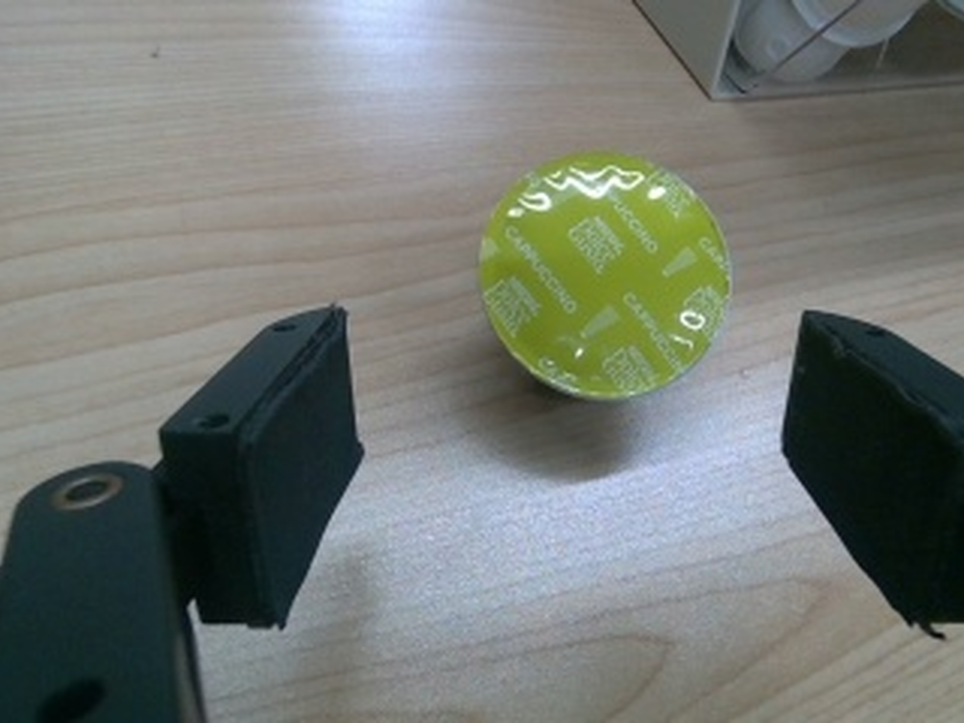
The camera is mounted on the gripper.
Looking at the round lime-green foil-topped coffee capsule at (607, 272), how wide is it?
5.3 cm
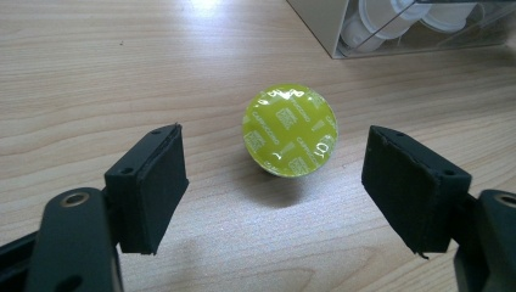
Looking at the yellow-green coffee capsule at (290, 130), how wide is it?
5.2 cm
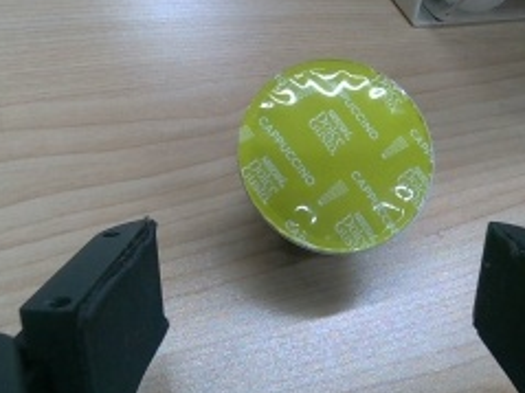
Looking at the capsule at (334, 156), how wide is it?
5.2 cm
